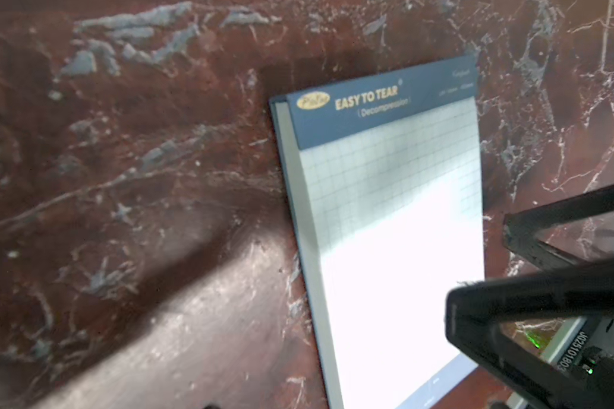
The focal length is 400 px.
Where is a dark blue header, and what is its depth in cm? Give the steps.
Location: (337, 110)
Opposite edges: (373, 76), (386, 122)
Apparent size = sqrt((386 - 373)**2 + (122 - 76)**2) = 48 px
Real size ~ 1.6 cm
Distance = focal length * real size / apparent size = 400 * 1.6 / 48 = 13.3 cm
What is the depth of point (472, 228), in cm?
18.9
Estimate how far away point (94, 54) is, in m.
0.10
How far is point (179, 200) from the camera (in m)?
0.12
